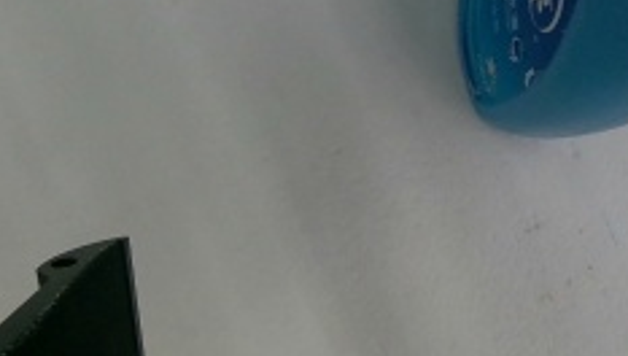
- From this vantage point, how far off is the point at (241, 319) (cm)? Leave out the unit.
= 22.0
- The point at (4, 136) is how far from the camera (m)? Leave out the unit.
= 0.219
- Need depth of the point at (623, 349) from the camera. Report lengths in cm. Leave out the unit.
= 22.1
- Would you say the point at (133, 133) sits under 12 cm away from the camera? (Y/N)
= N
